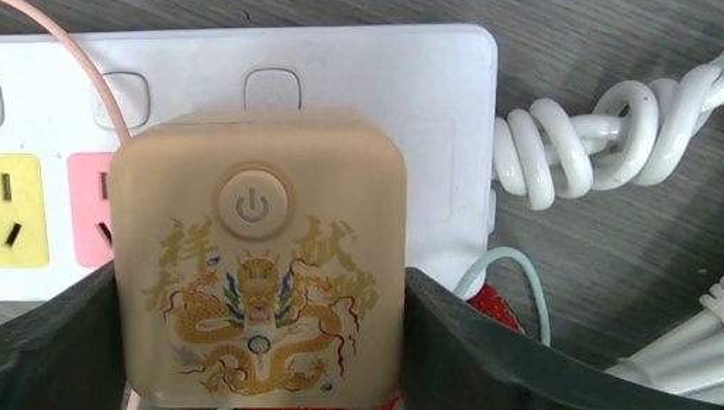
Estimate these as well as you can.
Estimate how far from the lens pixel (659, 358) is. Close to 0.189 m.
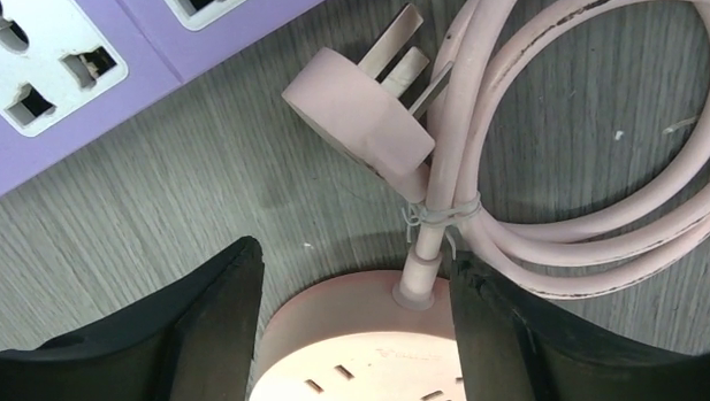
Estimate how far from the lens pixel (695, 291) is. Close to 0.174 m.
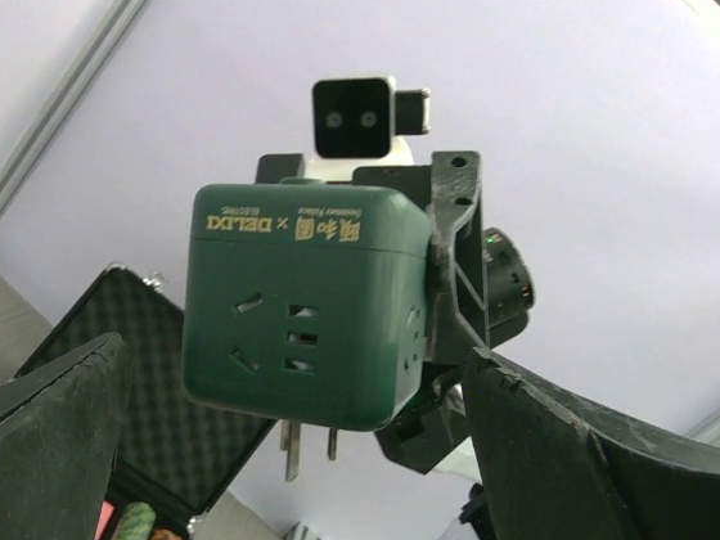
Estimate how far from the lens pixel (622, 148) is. Close to 0.777 m.
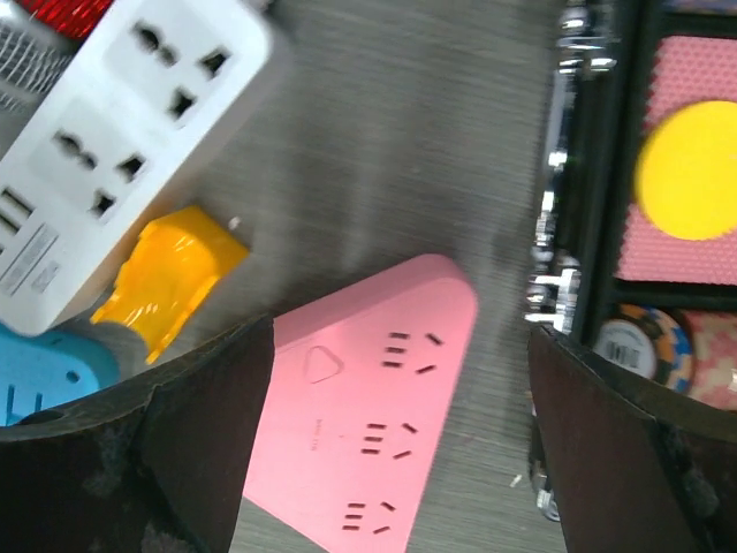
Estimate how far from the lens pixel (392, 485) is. Close to 0.217 m.
